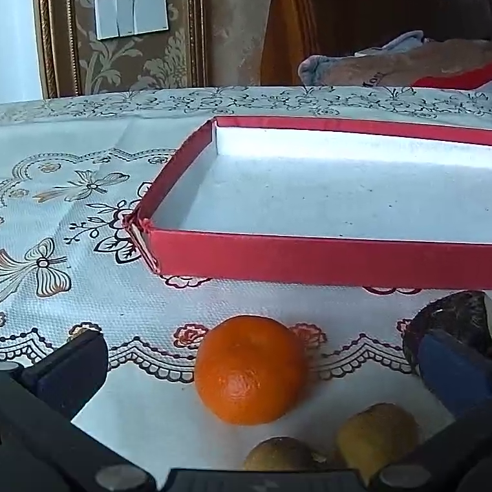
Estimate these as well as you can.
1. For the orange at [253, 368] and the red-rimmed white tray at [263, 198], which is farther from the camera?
The red-rimmed white tray
